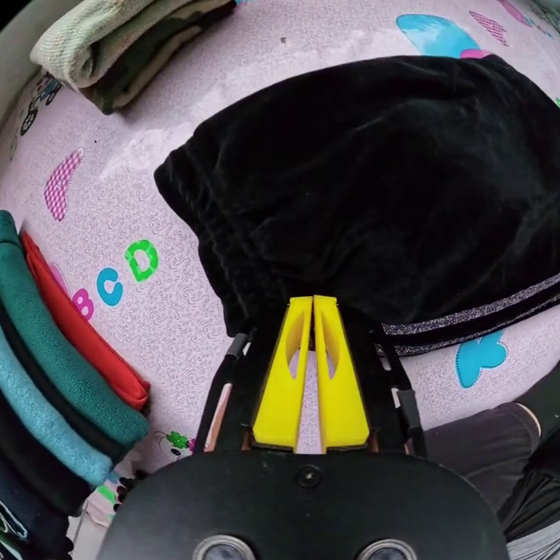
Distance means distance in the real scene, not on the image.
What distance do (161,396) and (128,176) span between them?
0.301 m

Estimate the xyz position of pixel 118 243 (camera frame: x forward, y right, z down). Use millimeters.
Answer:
(254, -208, -51)

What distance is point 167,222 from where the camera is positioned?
0.244 m

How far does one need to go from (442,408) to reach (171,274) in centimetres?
41.0

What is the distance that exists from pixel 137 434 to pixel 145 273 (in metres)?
0.202

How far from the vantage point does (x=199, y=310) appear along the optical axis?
0.256 m

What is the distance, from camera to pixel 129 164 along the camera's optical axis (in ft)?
0.778

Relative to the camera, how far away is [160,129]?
22.7 centimetres

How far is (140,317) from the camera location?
26.6cm

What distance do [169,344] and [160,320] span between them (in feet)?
0.105

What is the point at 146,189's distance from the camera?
0.240m

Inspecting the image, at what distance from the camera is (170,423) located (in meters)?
0.292

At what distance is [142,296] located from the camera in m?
0.261

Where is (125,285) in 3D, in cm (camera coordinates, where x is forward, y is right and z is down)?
(26.2, -20.2, 0.2)

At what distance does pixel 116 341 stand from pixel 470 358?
50.1 centimetres

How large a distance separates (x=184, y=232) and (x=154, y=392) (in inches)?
9.18

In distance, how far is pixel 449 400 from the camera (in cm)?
24.1

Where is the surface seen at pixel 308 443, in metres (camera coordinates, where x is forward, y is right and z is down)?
(0.248, 0.033, 0.212)
